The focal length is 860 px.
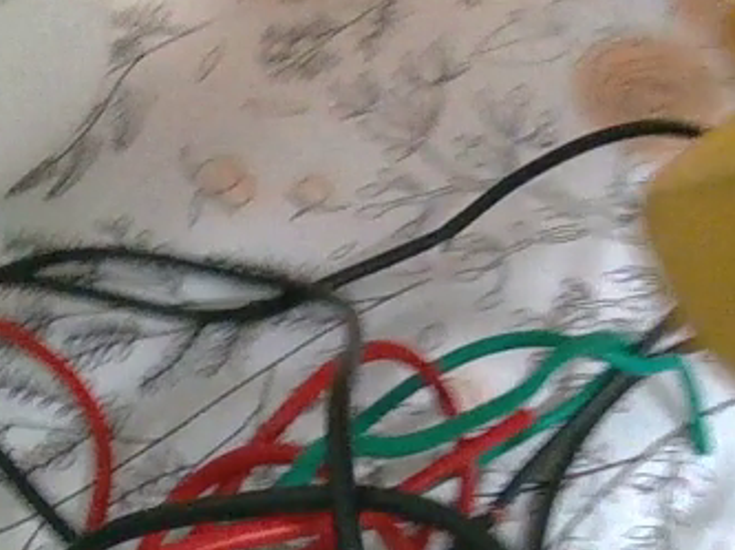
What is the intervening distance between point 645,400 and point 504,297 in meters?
0.04

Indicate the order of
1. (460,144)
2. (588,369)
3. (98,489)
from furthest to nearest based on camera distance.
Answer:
1. (460,144)
2. (588,369)
3. (98,489)

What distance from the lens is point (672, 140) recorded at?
211mm

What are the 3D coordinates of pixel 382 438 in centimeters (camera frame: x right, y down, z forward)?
(0.3, 2.9, 15.2)

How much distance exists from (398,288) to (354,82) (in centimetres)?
5.3

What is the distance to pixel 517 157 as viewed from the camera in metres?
0.20

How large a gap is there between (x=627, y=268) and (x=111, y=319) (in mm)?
111

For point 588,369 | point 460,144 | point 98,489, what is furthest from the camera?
point 460,144

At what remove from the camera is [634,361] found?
6.80 inches

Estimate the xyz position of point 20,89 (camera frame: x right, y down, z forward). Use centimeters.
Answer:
(-5.9, -3.1, 15.0)

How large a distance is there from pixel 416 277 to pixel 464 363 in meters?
0.02

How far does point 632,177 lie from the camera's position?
0.669 feet

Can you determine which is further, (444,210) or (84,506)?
(444,210)

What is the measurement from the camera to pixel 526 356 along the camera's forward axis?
17.9 centimetres

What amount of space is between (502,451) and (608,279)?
1.93 inches

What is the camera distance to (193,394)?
16.4cm

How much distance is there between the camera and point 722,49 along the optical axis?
0.23m

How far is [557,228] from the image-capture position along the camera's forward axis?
0.19 m

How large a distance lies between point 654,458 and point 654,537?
16 mm

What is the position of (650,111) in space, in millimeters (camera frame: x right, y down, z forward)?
(69, -39, 214)

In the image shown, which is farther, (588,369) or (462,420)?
(588,369)

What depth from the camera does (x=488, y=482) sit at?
0.16 metres

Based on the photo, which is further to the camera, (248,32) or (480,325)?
(248,32)
